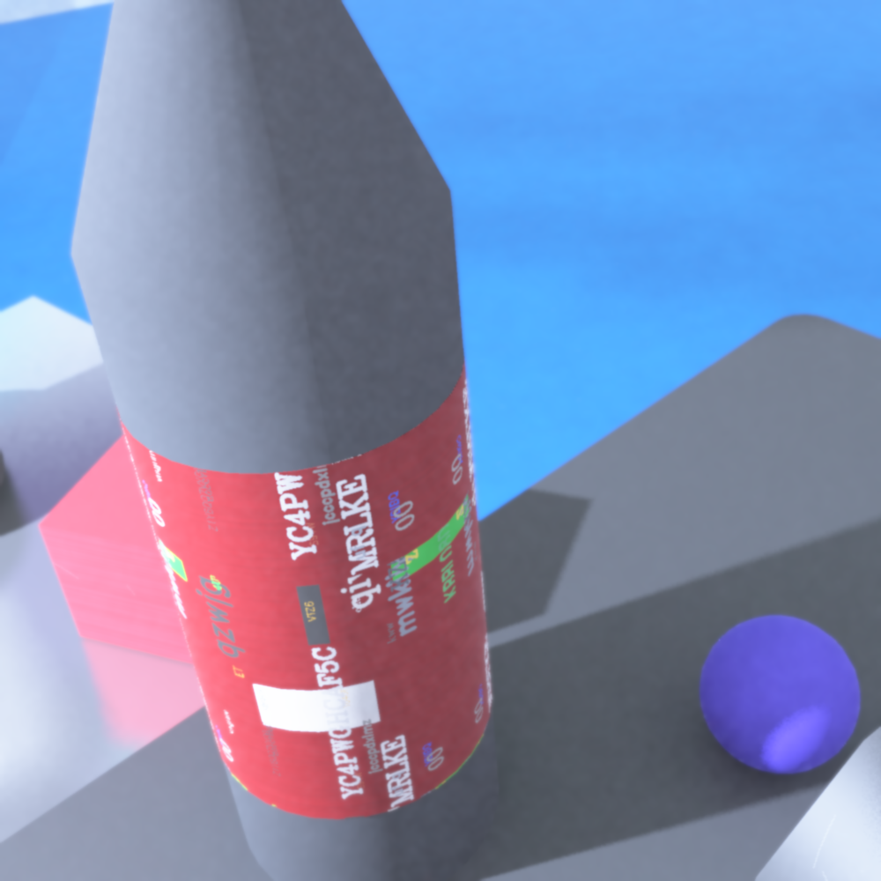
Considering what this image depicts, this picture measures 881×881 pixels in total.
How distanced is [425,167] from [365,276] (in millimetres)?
29

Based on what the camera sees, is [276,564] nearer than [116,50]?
No

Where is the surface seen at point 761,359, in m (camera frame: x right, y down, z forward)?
(0.140, -0.035, 0.509)

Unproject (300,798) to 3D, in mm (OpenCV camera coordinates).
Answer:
(-34, 88, 288)

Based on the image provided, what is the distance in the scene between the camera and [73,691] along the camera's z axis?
0.387m

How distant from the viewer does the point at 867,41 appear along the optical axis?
103.13 inches

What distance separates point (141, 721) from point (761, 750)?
19.2cm

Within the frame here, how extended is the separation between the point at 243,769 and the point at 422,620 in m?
0.070

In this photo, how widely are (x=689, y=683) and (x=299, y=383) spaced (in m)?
0.205

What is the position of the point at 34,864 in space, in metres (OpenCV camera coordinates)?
(-0.116, 0.121, 0.334)

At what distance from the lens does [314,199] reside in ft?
0.664

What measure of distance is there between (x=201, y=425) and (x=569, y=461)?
0.261 meters

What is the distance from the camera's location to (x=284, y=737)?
0.901ft

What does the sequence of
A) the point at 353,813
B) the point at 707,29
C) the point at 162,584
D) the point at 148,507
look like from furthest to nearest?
the point at 707,29, the point at 162,584, the point at 353,813, the point at 148,507

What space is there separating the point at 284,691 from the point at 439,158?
2120 mm

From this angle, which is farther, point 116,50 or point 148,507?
point 148,507

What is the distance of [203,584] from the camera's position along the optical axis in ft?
0.826

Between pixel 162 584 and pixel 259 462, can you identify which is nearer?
pixel 259 462

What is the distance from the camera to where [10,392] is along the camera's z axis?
0.537 meters

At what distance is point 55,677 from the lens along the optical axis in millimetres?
392

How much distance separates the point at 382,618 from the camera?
25.4cm

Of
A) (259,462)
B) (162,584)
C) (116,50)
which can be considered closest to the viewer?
(116,50)

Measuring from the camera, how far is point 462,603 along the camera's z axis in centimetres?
27.4
